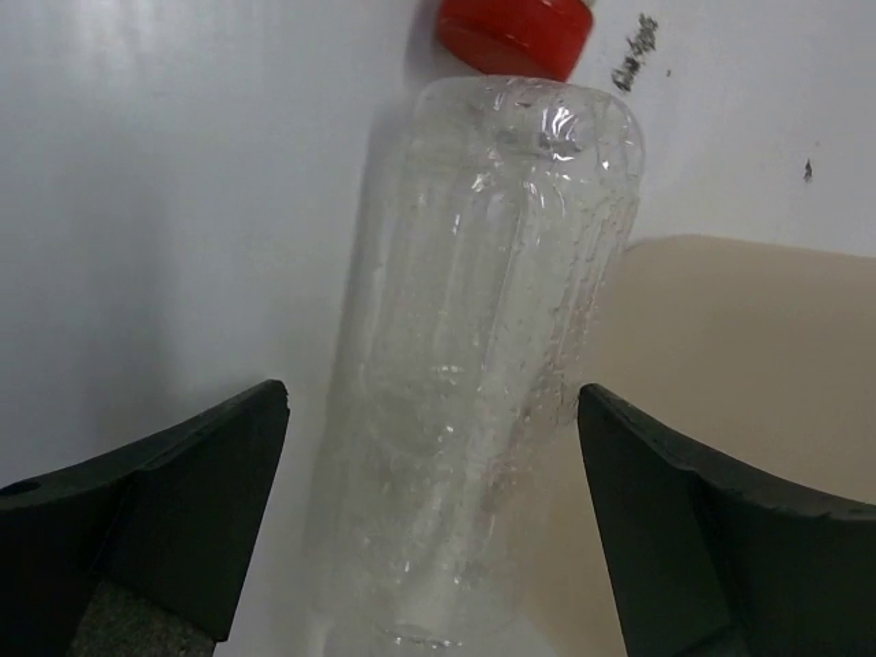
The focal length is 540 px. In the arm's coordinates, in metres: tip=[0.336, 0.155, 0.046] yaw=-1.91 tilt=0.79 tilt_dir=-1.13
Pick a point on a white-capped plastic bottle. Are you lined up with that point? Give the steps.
White-capped plastic bottle: at (512, 204)
Going straight down, the gripper lands at: (372, 354)
Gap right in the picture ≈ 0.053 m
Gap up in the picture ≈ 0.044 m
Picture right, in the arm's axes = (cos(yaw), sin(yaw)) = (cos(-1.91), sin(-1.91)) = (-0.333, -0.943)
Picture up, in the arm's axes = (-sin(yaw), cos(yaw)) = (0.943, -0.333)
Move = gap right * picture right + gap up * picture up = 0.053 * (-0.333, -0.943) + 0.044 * (0.943, -0.333) = (0.024, -0.065) m
Target = tip + move = (0.336, 0.155) + (0.024, -0.065) = (0.360, 0.090) m
Distance to move = sqrt(0.024^2 + (-0.065)^2) = 0.069 m
Lined up (within 0.02 m)? 0.069 >= 0.02, so no
